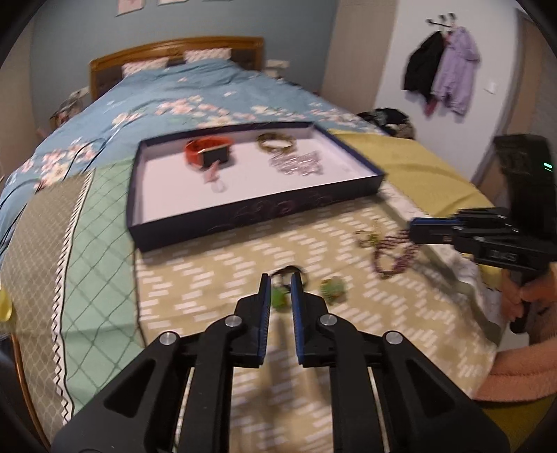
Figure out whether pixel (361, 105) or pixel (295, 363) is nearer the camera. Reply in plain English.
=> Pixel (295, 363) is the nearer one.
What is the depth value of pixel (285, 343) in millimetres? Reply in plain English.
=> Somewhere near 128 mm.
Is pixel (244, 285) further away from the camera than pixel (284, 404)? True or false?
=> True
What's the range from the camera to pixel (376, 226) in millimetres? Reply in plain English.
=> Approximately 226 mm.
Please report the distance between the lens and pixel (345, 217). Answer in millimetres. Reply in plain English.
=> Around 230 mm.
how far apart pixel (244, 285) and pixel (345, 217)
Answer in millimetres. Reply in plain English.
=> About 135 mm.
